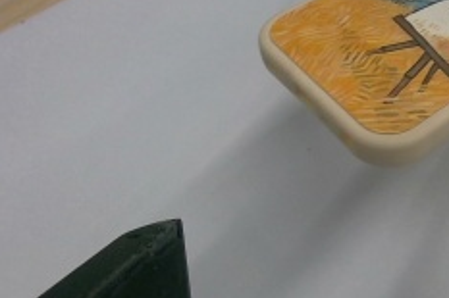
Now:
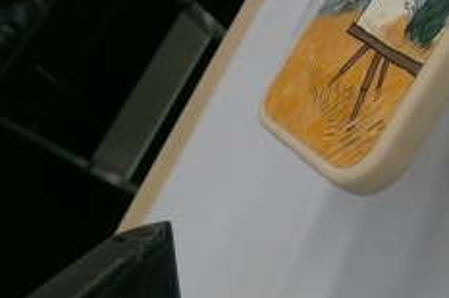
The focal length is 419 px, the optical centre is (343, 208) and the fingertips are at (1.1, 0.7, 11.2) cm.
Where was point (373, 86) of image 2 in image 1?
[419, 79]
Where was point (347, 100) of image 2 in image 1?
[387, 77]
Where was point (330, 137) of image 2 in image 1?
[362, 100]
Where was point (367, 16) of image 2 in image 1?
[418, 18]
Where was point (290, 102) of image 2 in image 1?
[310, 45]
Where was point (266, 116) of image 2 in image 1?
[272, 43]
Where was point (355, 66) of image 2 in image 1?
[400, 53]
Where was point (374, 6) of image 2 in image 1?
[427, 15]
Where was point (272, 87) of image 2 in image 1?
[282, 19]
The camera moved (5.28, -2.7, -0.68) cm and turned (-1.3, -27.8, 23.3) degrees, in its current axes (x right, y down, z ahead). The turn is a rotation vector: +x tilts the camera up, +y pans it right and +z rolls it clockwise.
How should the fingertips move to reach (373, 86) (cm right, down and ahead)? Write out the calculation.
Match in image 1: (419, 79)
Lens distortion: small
With the camera's turn undone = (419, 79) rotated by (1.3, 27.8, -23.3) degrees = (585, -29)
Shift in x = 585 − 373 = 212 px
Pixels from centre = 585 − 343 = 242 px
Depth = (focal length × move right − pixels from centre × move ahead) / shift = (419 × 5.28 − 242 × (-0.68)) / 212 = (2212.32 − (-164.56)) / 212 = 2376.88 / 212 = 11.2 cm
Right of the camera = (x − centre x) × depth / focal length = (373 − 343) × 11.2 / 419 = 0.8 cm
Down from the camera = (y − centre y) × depth / focal length = (86 − 208) × 11.2 / 419 = -3.3 cm
Offset = (right, down, depth) − fingertips = (0.8, -3.3, 11.2) − (1.1, 0.7, 11.2) = (-0.3, -4.0, 0.0) cm
Would closing now pinch that exact spot? no
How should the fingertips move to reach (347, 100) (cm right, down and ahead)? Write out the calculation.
Match in image 1: (387, 77)
Lens distortion: small
With the camera's turn undone = (387, 77) rotated by (1.3, 27.8, -23.3) degrees = (544, -8)
Shift in x = 544 − 347 = 197 px
Pixels from centre = 544 − 343 = 201 px
Depth = (focal length × move right − pixels from centre × move ahead) / shift = (419 × 5.28 − 201 × (-0.68)) / 197 = (2212.32 − (-136.68)) / 197 = 2349 / 197 = 11.9 cm
Right of the camera = (x − centre x) × depth / focal length = (347 − 343) × 11.9 / 419 = 0.1 cm
Down from the camera = (y − centre y) × depth / focal length = (100 − 208) × 11.9 / 419 = -3.1 cm
Offset = (right, down, depth) − fingertips = (0.1, -3.1, 11.9) − (1.1, 0.7, 11.2) = (-1.0, -3.8, 0.7) cm
Would closing now pinch that exact spot? no
